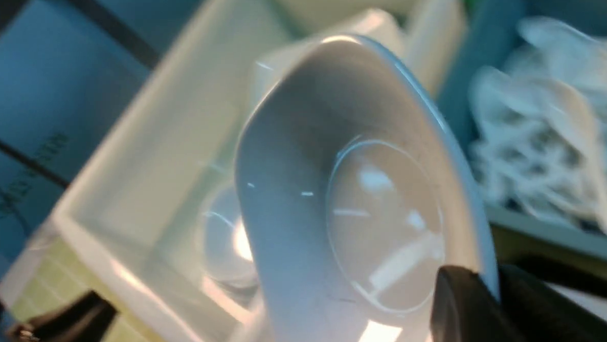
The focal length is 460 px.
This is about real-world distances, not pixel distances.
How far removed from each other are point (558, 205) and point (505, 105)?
0.105m

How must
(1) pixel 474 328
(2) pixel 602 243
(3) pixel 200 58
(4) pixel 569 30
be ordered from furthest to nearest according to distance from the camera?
1. (3) pixel 200 58
2. (4) pixel 569 30
3. (2) pixel 602 243
4. (1) pixel 474 328

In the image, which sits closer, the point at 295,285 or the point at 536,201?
the point at 295,285

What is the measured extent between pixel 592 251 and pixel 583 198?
7.5 cm

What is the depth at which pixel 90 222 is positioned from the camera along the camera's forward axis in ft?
2.064

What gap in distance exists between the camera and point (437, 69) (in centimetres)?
49.1

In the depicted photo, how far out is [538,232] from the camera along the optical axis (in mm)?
320

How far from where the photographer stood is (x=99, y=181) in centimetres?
63.1

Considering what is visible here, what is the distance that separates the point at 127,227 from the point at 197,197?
113 millimetres

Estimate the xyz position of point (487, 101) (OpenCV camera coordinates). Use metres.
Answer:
(0.172, -0.065, 0.436)

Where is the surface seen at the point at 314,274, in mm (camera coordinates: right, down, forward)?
(4, 39, 175)

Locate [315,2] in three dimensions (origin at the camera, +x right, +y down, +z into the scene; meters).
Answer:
(0.018, -0.244, 0.679)

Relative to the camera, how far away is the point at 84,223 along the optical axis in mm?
621

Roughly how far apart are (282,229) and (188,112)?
55.1cm

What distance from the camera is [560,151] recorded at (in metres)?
0.381

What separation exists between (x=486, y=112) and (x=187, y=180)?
0.452m

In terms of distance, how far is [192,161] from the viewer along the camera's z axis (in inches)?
28.14

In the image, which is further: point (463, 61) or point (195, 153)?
point (195, 153)

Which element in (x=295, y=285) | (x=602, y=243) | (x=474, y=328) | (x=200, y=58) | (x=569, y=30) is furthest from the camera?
(x=200, y=58)

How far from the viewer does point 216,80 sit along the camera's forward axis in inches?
28.18

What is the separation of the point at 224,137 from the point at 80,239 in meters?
0.261

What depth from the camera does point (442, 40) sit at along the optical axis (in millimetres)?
491

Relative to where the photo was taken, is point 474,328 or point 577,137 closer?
point 474,328
